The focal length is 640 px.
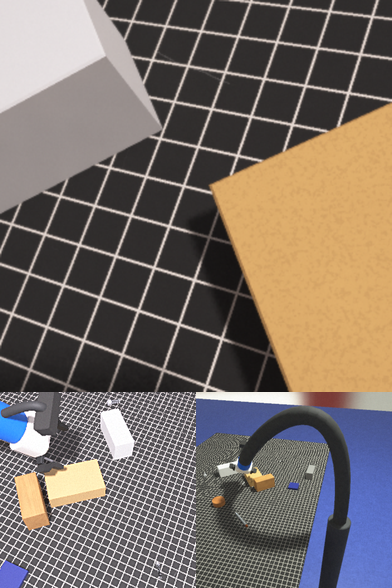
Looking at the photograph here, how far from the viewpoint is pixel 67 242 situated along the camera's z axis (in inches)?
8.64

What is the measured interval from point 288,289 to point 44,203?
10.7 centimetres

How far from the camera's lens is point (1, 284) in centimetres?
22.1

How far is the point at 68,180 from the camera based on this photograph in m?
0.228

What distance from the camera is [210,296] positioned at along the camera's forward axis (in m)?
0.198

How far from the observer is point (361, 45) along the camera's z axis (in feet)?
0.696

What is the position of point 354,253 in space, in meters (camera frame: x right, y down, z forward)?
(0.039, 0.014, 0.154)

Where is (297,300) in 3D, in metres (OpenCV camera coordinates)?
(0.025, 0.026, 0.154)

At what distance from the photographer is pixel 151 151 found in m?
0.222

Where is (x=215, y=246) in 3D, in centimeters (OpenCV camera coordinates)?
(0.6, 1.6, 20.3)

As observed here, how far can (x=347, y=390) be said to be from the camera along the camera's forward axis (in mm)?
144

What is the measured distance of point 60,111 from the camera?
0.193 metres

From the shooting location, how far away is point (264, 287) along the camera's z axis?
158 millimetres
